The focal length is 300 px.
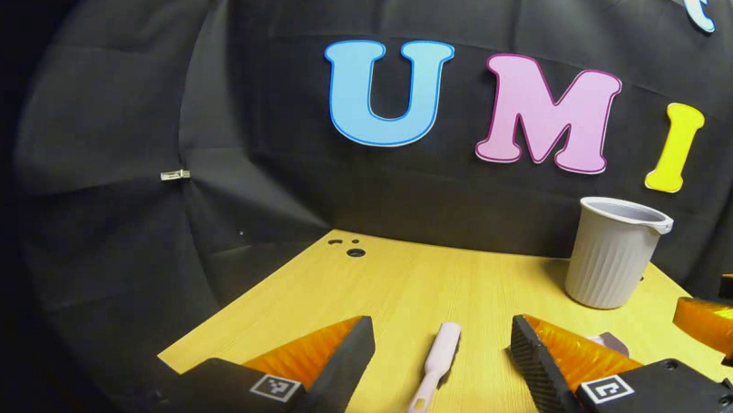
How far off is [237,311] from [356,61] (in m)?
0.65

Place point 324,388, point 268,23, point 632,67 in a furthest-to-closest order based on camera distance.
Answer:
point 268,23 > point 632,67 > point 324,388

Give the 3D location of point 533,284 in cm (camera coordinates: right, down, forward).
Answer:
(37.5, 21.6, 56.9)

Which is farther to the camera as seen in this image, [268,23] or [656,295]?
[268,23]

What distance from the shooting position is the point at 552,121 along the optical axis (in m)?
0.52

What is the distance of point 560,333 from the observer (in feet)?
0.32

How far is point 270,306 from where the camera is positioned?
1.681ft

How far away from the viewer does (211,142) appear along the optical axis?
0.70 metres

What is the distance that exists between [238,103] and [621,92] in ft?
3.26

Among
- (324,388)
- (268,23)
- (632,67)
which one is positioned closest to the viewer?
(324,388)

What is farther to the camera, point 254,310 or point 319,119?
point 319,119

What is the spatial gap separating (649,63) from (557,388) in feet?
2.60

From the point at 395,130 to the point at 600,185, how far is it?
1.730 feet

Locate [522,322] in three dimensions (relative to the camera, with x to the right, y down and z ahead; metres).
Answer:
(0.072, 0.066, 0.115)

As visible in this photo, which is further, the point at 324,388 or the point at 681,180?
the point at 681,180

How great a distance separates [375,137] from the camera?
67.3 cm

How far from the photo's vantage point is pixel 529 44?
1.515ft

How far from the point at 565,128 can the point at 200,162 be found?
0.91 m

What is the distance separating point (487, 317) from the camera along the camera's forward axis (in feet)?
1.55

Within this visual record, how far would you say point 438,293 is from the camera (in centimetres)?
56.8

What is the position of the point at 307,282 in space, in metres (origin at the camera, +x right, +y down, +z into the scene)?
(-0.136, 0.186, 0.608)

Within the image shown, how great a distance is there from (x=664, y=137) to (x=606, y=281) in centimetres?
44.3

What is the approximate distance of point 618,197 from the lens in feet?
1.68
